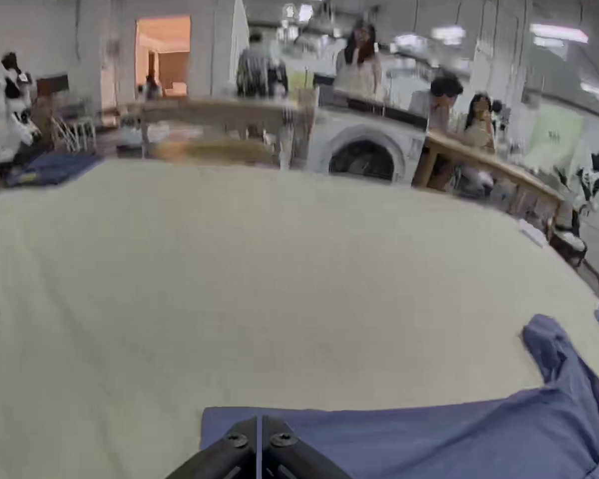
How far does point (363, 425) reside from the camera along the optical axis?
20.8 centimetres

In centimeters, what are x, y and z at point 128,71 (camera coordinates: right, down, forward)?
(-328.9, -371.4, 461.7)

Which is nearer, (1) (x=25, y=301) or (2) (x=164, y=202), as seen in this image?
(1) (x=25, y=301)

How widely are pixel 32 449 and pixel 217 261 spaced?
1.049 ft

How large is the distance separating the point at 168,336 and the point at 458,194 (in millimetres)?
2872

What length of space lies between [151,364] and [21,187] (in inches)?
29.02

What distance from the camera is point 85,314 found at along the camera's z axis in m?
0.25

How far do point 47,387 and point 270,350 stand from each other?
0.750ft

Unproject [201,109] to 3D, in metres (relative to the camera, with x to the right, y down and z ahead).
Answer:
(-0.431, -0.635, 1.220)

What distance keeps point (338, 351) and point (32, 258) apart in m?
0.46

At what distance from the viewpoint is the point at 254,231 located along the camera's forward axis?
0.48 m

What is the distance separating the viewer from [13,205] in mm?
440

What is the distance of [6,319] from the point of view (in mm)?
204

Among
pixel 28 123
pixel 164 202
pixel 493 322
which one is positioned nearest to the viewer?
pixel 493 322

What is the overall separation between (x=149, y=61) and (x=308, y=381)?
6.99 meters

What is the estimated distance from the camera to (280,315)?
1.031ft

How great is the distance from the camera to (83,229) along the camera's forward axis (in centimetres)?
39.5

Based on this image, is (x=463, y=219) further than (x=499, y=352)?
Yes

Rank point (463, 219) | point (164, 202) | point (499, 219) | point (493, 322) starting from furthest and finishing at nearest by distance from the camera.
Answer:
point (499, 219) > point (463, 219) > point (164, 202) > point (493, 322)

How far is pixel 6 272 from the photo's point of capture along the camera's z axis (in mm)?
266

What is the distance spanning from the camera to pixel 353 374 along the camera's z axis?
0.26 m

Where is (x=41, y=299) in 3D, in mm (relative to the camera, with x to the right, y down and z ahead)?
(-317, 59, 247)
